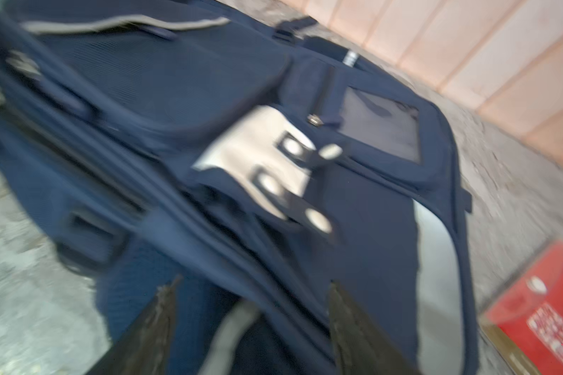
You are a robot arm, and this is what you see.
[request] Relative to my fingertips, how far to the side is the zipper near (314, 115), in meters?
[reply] Close to 0.070 m to the right.
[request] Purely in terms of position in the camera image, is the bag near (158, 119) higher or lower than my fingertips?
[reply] In the camera image, the bag near (158, 119) appears higher than the fingertips.
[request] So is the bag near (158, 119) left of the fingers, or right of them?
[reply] Looks like left.
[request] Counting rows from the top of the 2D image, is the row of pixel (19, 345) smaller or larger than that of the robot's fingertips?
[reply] The row number is larger for pixel (19, 345).
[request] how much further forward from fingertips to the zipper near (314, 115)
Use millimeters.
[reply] About 175 mm along the axis.
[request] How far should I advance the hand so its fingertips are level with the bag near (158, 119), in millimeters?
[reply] That'd be 58 mm.
